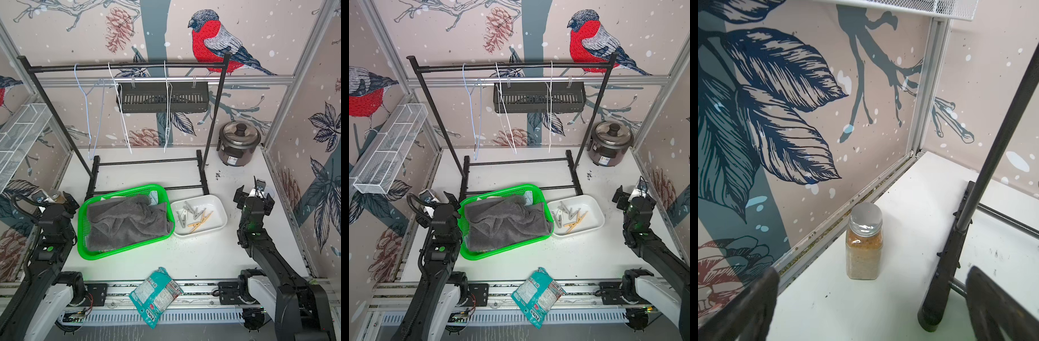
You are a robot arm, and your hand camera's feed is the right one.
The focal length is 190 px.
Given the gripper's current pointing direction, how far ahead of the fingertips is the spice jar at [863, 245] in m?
0.114
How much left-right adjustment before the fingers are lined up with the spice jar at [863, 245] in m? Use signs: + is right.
-0.009
